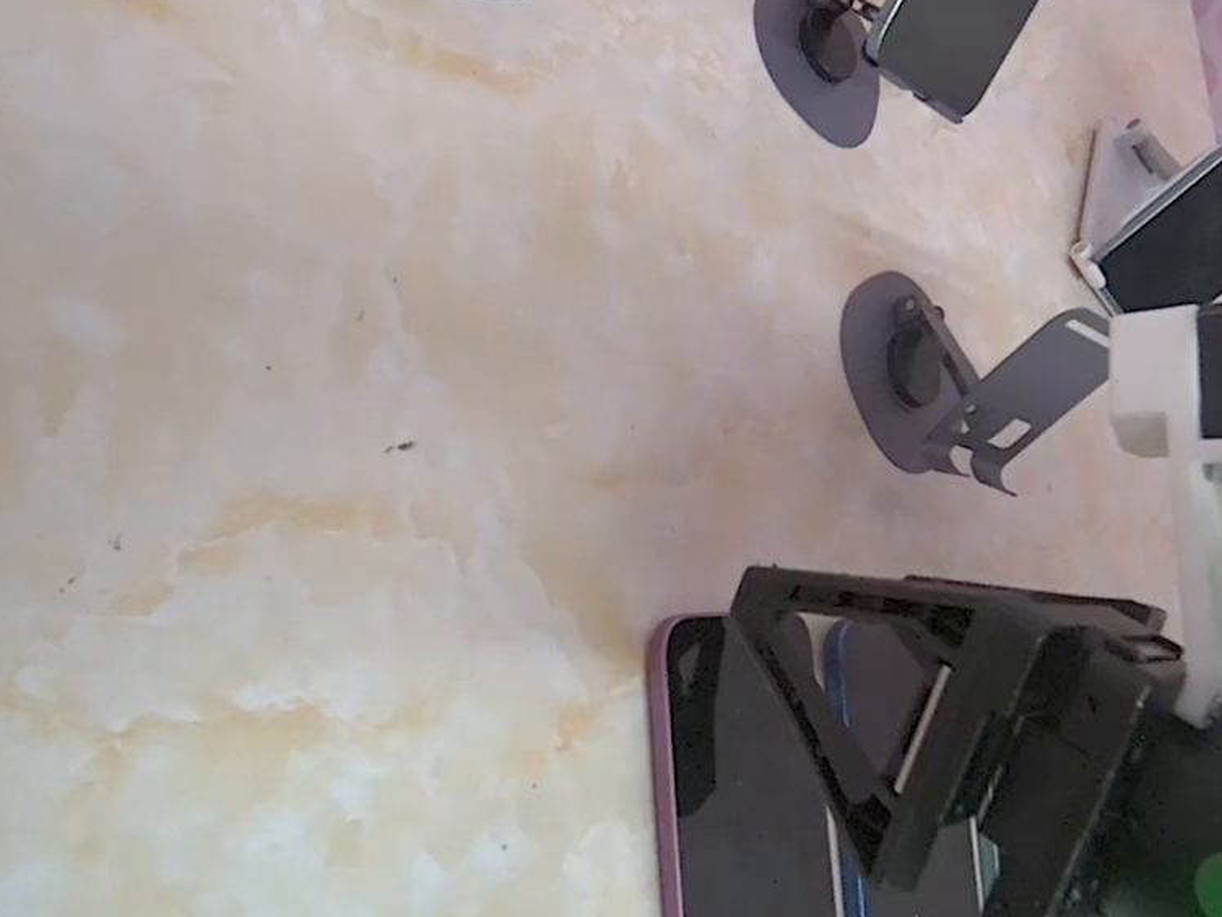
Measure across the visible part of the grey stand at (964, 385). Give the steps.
Actual size ≈ 9.7 cm
Endpoints: (842, 361), (1075, 407)
Size in the image = √((1075 - 842)² + (407 - 361)²) = 237 px
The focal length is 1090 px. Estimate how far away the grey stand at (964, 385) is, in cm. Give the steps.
Distance from the camera = focal length × actual size / size in the image = 1090 × 9.7 / 237 = 44.6 cm
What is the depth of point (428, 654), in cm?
30.3
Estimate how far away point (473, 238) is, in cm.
34.4
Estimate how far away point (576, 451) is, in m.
0.352
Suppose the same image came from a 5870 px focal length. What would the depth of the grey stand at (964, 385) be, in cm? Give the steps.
Distance from the camera = focal length × actual size / size in the image = 5870 × 9.7 / 237 = 240.2 cm
